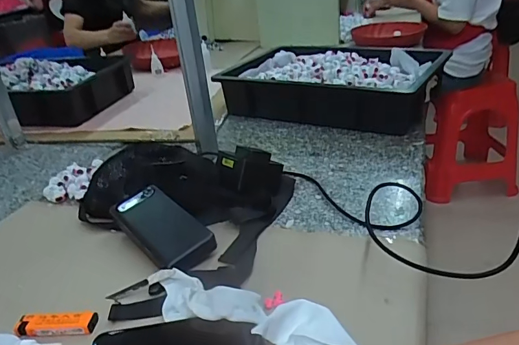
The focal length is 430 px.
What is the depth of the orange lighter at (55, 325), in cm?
45.3
